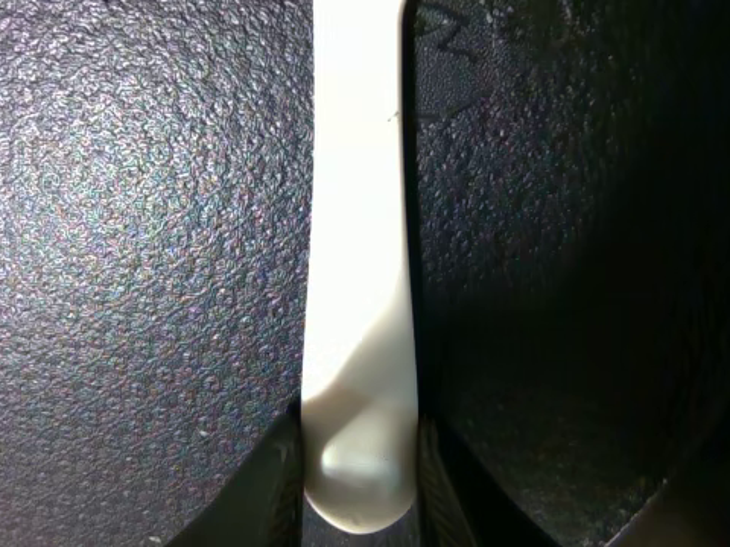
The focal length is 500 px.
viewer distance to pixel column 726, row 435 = 0.09 meters
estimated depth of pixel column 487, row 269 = 0.08 meters
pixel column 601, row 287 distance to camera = 0.09 meters
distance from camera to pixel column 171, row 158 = 0.08 meters
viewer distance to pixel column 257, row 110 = 0.08 meters
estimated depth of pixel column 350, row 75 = 0.08 meters
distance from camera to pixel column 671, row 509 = 0.10 meters
